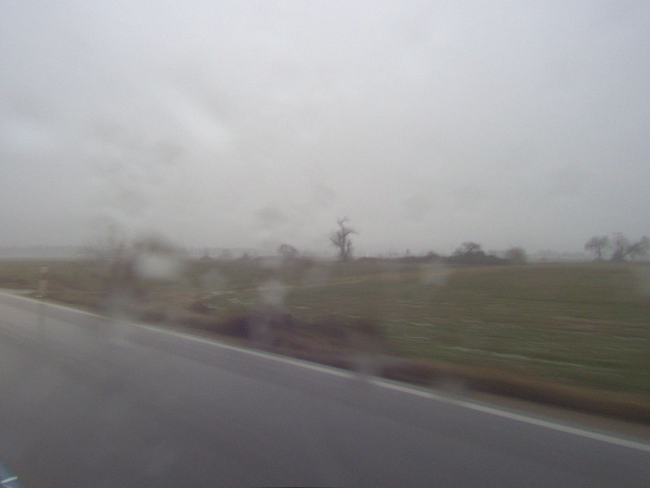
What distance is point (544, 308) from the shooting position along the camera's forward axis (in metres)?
20.7

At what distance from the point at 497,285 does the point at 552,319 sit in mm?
19856

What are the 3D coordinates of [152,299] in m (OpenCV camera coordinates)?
(-8.91, 2.81, 20.33)

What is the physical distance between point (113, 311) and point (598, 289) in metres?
34.5

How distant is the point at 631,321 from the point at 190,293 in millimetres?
21708

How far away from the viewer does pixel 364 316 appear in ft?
56.1

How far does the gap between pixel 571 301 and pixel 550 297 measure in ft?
8.60

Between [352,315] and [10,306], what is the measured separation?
40.3 feet

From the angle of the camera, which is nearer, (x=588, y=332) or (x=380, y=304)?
(x=588, y=332)

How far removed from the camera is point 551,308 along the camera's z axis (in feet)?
66.1

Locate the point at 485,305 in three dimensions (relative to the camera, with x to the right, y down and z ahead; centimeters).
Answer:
(813, 302, 2124)

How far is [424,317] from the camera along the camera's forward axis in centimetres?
1718

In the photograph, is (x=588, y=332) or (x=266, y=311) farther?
(x=266, y=311)

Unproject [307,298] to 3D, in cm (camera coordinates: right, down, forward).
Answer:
(-103, 306, 2328)

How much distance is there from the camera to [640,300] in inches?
939

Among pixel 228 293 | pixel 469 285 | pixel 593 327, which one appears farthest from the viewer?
pixel 469 285

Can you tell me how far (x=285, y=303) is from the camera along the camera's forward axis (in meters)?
21.3

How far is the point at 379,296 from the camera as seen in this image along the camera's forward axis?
2503 cm

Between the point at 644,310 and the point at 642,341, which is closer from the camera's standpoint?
the point at 642,341

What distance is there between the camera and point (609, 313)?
18.3 m

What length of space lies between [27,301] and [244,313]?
26.5 feet

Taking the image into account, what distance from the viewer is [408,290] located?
29168mm

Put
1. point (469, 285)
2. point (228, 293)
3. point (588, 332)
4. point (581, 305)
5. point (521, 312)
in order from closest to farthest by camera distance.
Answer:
point (588, 332) < point (521, 312) < point (581, 305) < point (228, 293) < point (469, 285)
